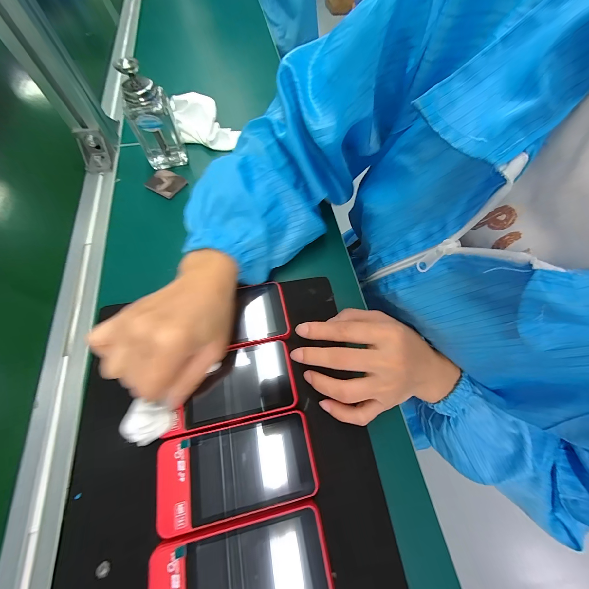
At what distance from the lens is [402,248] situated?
219mm

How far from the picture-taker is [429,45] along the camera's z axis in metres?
0.169

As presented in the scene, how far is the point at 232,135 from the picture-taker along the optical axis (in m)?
0.404

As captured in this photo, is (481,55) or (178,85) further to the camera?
(178,85)

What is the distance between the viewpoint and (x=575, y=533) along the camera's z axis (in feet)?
0.751

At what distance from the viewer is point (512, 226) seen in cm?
17.2

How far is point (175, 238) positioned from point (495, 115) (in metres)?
0.399

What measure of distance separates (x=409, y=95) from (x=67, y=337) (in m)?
0.391

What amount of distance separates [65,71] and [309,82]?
0.318m

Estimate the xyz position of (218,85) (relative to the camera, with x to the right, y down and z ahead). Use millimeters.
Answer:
(-215, -591, 712)

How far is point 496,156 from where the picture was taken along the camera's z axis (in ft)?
0.444

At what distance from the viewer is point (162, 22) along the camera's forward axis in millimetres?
576

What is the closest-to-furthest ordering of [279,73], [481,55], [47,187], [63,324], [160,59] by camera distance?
[481,55] < [279,73] < [63,324] < [160,59] < [47,187]

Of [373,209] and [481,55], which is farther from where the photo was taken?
[373,209]

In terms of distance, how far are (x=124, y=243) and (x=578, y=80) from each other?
44.1 cm

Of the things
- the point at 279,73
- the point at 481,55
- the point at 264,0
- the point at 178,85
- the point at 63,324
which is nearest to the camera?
the point at 481,55

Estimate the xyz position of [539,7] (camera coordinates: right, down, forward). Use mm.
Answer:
(121, -142, 125)

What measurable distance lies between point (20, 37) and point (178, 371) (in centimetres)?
40.6

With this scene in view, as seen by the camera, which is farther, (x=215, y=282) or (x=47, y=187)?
(x=47, y=187)

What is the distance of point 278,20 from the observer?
916 millimetres

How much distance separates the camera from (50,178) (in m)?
1.418

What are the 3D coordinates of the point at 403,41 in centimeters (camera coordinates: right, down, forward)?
(8.1, -18.8, 18.7)

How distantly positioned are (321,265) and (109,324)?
0.218 m
